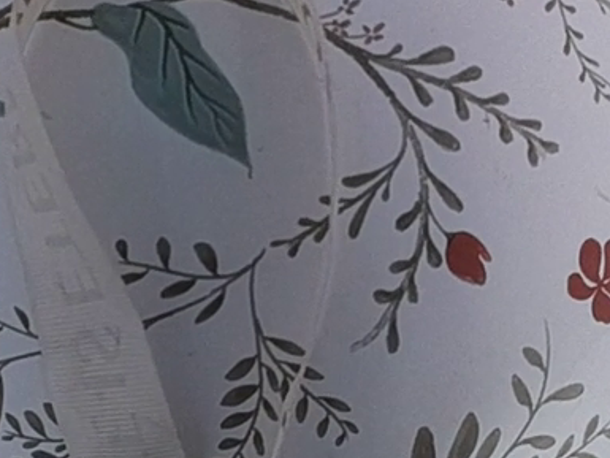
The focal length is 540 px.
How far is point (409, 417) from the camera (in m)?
0.09
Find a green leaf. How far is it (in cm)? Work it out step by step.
Location: (179, 83)
Endpoints: (145, 105), (213, 61)
Apparent size = sqrt((213 - 145)^2 + (105 - 61)^2) = 81 px
Physical size ≈ 1.4 cm
Distance = focal length * physical size / apparent size = 540 * 1.4 / 81 = 9.3 cm
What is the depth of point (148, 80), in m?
0.09
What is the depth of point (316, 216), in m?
0.09
